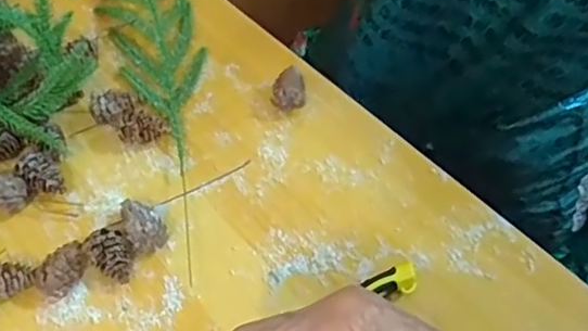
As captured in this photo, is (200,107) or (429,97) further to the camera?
(429,97)

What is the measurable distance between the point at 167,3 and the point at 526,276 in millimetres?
325

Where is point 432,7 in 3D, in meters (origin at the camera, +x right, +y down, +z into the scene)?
(0.119, -0.137, 0.552)

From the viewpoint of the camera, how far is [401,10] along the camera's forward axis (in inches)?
21.81

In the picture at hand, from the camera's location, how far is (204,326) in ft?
1.14

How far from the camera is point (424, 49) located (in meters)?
0.58

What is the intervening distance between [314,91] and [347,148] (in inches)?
2.12

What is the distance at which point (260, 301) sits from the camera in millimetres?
356

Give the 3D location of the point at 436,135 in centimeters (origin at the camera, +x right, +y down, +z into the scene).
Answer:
(13.9, -2.9, 62.0)

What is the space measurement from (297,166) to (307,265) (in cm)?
7.1

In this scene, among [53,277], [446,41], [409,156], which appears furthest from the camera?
[446,41]

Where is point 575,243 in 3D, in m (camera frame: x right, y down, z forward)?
(0.323, 0.091, 0.734)

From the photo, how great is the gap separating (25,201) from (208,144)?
0.12 metres

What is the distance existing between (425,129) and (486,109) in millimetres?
59

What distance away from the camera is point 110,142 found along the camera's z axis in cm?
41.8

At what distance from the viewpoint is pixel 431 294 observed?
0.37m

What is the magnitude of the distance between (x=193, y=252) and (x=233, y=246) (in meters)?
0.03

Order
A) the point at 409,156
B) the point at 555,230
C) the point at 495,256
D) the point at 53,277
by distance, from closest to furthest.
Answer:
the point at 53,277 < the point at 495,256 < the point at 409,156 < the point at 555,230

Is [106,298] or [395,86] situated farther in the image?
[395,86]

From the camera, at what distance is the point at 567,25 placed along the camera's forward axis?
50.0cm

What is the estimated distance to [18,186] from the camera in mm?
376

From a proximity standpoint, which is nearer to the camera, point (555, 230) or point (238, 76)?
point (238, 76)

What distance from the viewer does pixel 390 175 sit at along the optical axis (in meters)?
0.41
